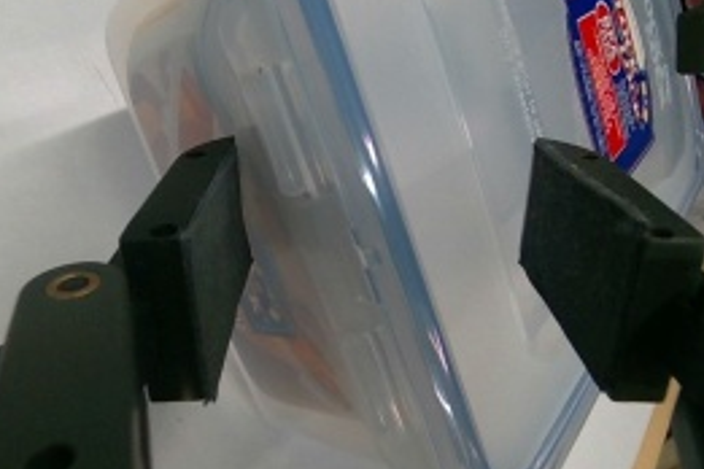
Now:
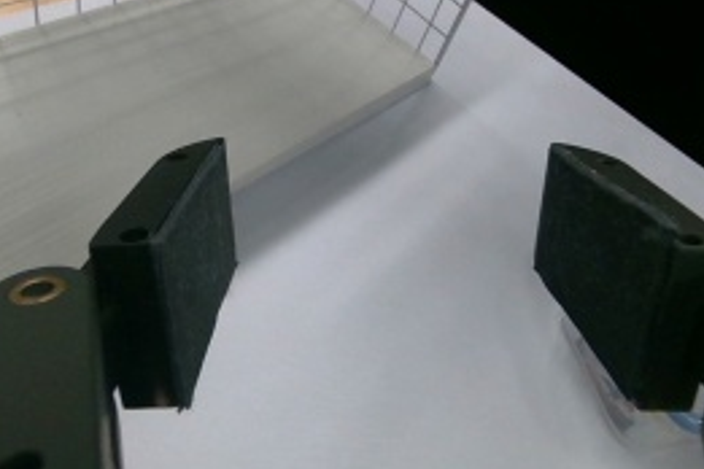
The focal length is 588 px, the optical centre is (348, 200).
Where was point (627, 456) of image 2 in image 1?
hidden
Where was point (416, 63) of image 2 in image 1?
out of view
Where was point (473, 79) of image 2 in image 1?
out of view
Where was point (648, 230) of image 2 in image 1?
on the gripper
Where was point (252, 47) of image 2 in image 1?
out of view
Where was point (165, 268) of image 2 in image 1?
on the gripper
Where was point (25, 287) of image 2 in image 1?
on the gripper
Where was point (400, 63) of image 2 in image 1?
out of view
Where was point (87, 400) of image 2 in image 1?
on the gripper
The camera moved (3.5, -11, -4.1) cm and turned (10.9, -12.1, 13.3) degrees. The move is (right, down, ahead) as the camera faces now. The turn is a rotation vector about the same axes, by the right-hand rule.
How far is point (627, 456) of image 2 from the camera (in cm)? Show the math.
Match in image 1: hidden, so can't triangulate
Estimated depth ~ 29.1 cm
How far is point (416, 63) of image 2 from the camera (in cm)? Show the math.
Match in image 1: out of view, so can't triangulate
Estimated depth ~ 42.4 cm
